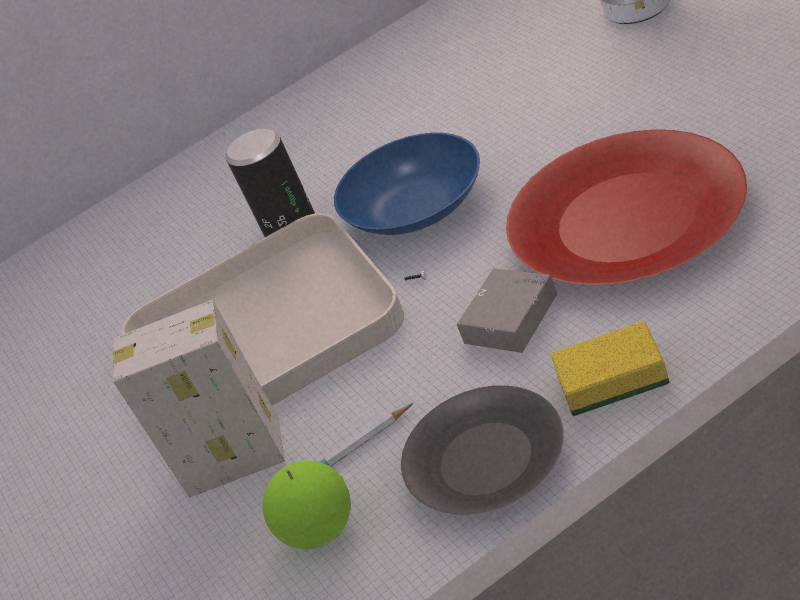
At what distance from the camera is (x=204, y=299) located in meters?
1.448

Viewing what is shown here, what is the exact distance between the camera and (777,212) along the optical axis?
1.253m

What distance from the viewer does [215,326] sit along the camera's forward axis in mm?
1131

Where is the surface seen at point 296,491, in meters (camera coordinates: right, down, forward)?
(-0.088, 0.162, 1.080)

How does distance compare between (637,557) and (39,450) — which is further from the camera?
(39,450)

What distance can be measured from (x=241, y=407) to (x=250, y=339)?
0.211m

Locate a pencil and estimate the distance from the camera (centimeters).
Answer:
(364, 437), 119.1 centimeters

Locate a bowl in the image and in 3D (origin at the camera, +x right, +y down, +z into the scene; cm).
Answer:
[408, 183], at (1.0, -13.6, 148.9)

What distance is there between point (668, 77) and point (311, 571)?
2.423 feet

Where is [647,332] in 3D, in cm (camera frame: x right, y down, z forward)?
(22.2, 2.9, 114.4)

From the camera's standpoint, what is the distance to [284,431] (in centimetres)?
124.5

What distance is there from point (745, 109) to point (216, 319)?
638 millimetres

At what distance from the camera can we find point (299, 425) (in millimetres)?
1245

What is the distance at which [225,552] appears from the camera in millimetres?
1150

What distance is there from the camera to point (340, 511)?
108.8 cm

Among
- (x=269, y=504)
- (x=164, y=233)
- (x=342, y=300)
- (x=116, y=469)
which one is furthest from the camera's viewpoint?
(x=164, y=233)

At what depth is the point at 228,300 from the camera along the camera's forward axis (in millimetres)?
1432

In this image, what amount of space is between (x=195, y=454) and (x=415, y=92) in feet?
2.141

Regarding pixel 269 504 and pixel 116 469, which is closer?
pixel 269 504
